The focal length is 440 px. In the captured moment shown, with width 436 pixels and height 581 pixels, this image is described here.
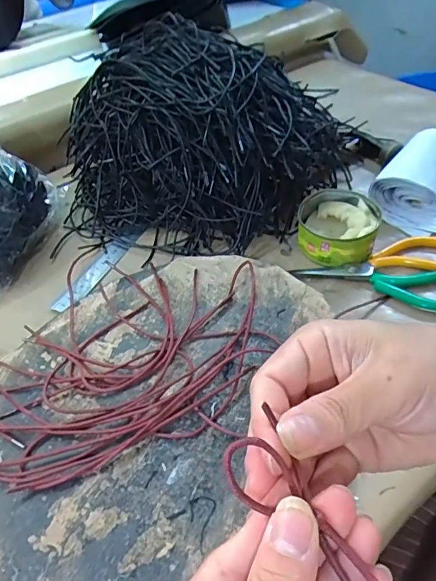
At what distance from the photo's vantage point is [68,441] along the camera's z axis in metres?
0.34

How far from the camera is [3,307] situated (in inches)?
17.57

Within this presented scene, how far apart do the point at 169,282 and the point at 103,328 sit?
0.08 metres

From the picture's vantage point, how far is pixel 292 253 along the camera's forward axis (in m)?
0.47

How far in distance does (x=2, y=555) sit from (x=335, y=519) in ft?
0.79

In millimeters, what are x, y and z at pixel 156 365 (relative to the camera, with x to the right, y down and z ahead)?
(-51, 63, 369)

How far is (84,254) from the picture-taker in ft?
1.60

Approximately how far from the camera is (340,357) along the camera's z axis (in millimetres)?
196

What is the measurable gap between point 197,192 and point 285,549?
37.1 cm

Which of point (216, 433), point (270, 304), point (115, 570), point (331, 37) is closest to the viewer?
point (115, 570)

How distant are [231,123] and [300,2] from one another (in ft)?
1.43

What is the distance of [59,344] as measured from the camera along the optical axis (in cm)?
39.5

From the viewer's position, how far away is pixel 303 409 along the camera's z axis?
174 millimetres

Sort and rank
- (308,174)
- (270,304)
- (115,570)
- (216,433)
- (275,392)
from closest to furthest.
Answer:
(275,392)
(115,570)
(216,433)
(270,304)
(308,174)

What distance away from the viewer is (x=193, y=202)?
0.46 metres

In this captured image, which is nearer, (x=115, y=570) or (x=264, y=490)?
(x=264, y=490)

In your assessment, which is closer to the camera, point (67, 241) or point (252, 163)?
point (252, 163)

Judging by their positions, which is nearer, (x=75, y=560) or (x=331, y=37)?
(x=75, y=560)

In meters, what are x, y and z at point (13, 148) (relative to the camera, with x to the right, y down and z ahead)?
(-0.273, -0.190, 0.592)

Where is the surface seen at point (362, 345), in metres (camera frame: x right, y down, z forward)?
(0.064, 0.024, 0.196)

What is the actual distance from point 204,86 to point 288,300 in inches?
8.63

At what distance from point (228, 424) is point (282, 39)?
613 mm

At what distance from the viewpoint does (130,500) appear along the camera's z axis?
30.4cm
